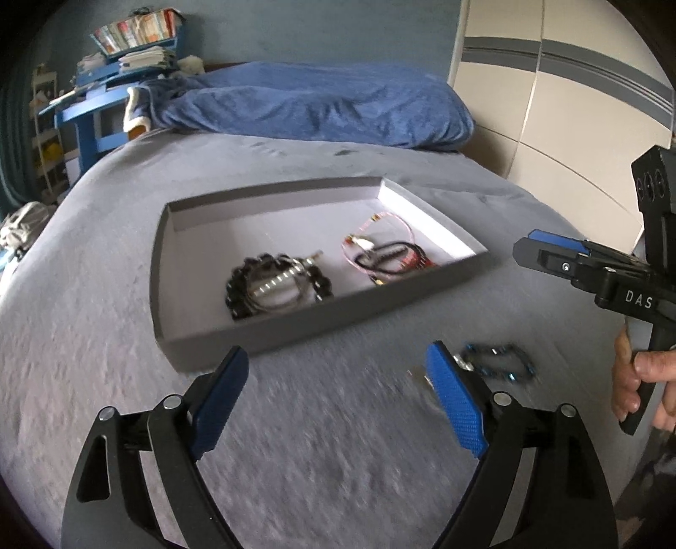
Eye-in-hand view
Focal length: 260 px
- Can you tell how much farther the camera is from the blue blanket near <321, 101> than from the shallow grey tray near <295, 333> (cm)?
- about 62.5 centimetres
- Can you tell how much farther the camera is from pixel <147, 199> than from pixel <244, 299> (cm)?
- about 12.2 centimetres
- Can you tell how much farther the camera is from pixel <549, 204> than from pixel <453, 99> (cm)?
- about 18.1 centimetres
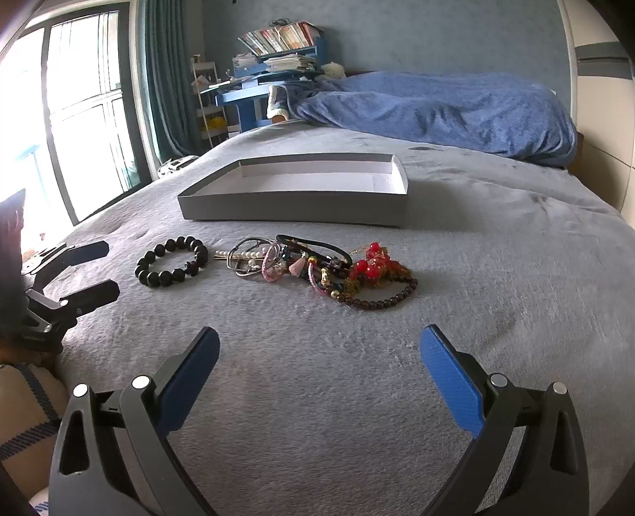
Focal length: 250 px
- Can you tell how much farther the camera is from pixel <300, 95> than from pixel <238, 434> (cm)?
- about 93.8 centimetres
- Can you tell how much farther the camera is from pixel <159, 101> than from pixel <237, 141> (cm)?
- about 66.7 centimetres
